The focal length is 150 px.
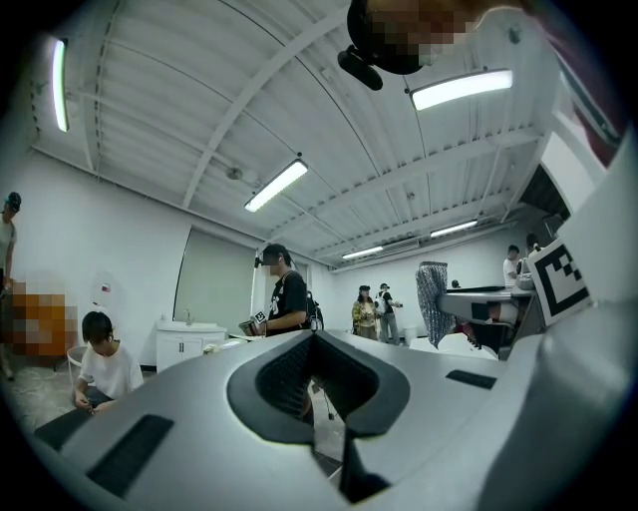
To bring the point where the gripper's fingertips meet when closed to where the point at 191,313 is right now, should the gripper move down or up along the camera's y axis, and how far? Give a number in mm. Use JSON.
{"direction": "down", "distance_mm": 937}

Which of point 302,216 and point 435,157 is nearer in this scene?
point 435,157

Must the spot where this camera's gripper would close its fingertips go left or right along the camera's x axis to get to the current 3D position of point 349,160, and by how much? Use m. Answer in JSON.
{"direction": "right", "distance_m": 0.428}

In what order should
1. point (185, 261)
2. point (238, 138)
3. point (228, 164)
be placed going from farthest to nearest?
1. point (185, 261)
2. point (228, 164)
3. point (238, 138)

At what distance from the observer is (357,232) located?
360.0cm

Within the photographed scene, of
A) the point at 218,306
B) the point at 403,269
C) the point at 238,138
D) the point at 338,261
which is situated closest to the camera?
the point at 238,138

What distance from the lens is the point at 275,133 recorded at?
1.351 metres

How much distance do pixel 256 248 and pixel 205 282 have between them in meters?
1.371

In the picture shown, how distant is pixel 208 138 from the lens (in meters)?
1.251

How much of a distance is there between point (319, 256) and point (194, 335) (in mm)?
3605

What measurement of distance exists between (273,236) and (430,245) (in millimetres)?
4210

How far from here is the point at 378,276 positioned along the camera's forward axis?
14.700 ft

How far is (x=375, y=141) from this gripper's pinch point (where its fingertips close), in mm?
2067

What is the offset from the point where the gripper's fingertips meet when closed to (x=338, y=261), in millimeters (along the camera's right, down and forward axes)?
(771, 165, 5009)

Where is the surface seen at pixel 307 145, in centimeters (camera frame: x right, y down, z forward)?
(-9.5, -129.2, 152.8)

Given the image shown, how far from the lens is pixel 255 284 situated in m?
3.177

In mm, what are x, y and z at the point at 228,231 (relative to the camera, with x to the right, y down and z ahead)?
(-1822, -517, 2885)

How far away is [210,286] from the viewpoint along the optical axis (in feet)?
7.988

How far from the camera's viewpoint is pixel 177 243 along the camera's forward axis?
2.045 metres

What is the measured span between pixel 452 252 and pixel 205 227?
19.647 feet

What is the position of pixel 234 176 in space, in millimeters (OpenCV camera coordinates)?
(-913, -899, 1466)

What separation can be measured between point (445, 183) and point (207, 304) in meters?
4.662

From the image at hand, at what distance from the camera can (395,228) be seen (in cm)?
328.4

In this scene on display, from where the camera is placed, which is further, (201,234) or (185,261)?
(201,234)

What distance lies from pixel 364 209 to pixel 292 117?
199.5 centimetres

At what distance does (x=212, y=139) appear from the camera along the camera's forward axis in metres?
1.141
